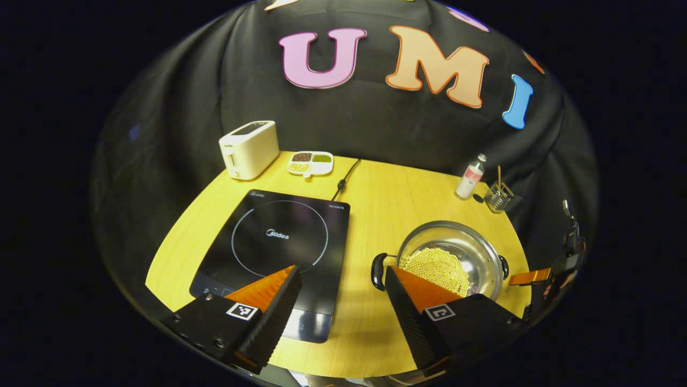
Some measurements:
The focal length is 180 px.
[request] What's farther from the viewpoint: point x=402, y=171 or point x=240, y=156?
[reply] Point x=402, y=171.
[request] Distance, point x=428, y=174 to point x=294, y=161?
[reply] 51.3 cm.
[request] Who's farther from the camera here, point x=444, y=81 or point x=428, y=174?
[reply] Point x=428, y=174.
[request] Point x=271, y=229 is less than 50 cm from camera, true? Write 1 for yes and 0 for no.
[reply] 1
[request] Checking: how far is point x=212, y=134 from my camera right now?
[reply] 54.1 cm.
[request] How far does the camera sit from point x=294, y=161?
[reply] 57.9 cm.
